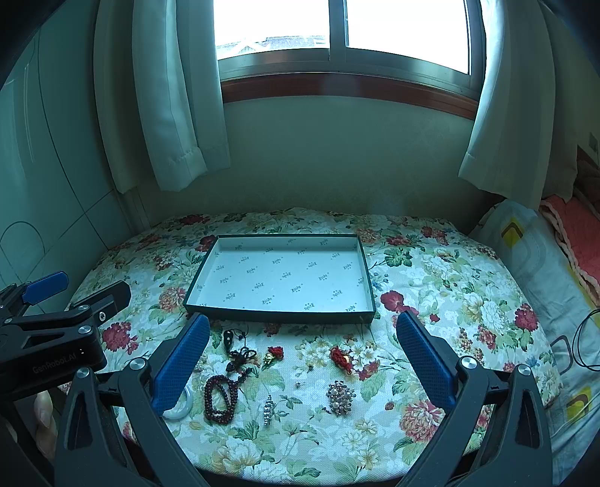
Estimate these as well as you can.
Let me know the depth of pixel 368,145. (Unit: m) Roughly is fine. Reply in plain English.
The depth of pixel 368,145 is 0.61 meters.
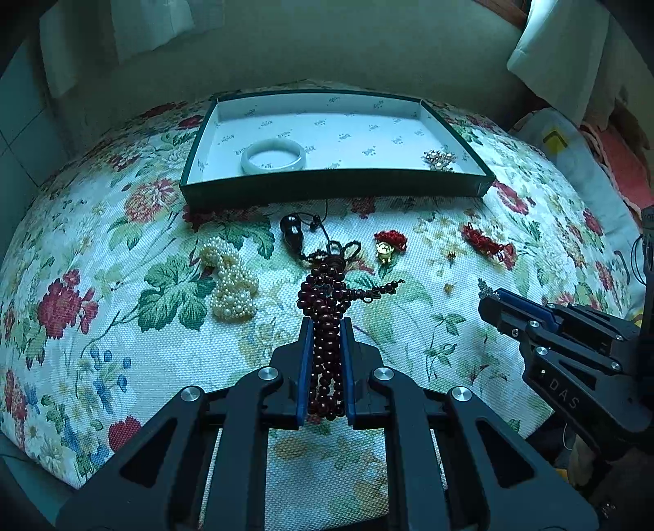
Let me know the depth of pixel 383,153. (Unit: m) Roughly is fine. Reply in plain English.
The depth of pixel 383,153 is 0.28 meters.
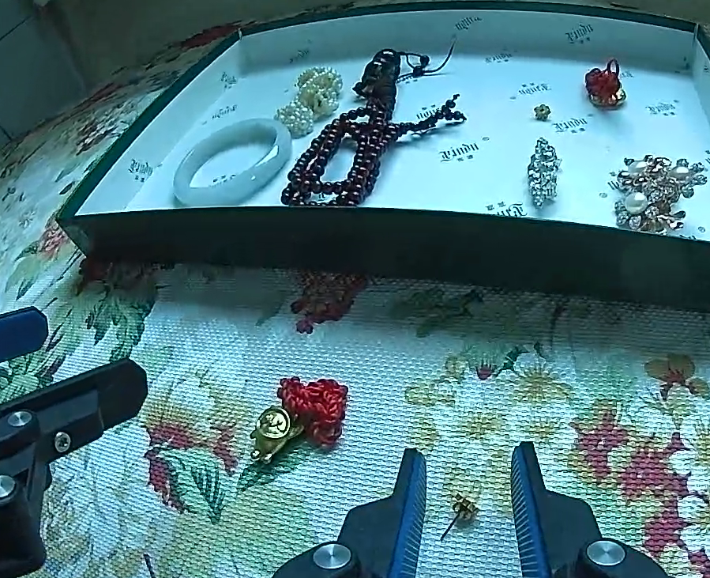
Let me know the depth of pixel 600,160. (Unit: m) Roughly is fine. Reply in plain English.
The depth of pixel 600,160 is 0.19 meters.
